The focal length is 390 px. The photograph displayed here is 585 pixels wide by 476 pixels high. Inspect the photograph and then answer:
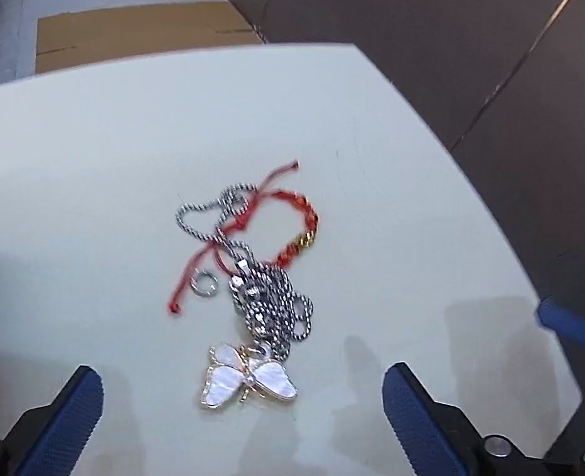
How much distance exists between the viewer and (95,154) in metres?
0.193

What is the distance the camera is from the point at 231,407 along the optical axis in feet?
0.496

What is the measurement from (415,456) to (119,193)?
0.178 metres

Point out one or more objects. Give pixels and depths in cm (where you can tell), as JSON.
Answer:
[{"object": "white table", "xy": [115, 145], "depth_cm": 20.1}, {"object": "red cord bracelet", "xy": [291, 220]}, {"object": "silver chain", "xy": [272, 296]}, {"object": "small ring", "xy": [204, 283]}, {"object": "white butterfly pendant", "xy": [248, 378], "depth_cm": 15.8}]

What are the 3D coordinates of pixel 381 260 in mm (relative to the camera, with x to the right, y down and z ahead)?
(52, 12, 218)

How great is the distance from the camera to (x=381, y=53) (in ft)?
2.481

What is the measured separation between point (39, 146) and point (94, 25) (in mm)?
1089

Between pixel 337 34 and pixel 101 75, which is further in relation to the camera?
pixel 337 34

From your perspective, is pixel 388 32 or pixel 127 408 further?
pixel 388 32

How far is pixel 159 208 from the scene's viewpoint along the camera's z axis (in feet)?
0.622

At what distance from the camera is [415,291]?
21.4cm

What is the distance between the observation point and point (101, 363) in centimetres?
14.1

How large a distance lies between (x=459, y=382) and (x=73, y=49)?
116.1cm

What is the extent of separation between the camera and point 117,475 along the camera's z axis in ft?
0.392

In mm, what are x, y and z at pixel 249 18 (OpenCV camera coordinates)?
(-122, -745, 1152)

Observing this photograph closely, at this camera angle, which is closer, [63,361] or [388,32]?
[63,361]

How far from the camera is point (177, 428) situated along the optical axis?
0.138 meters

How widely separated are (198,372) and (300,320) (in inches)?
2.17
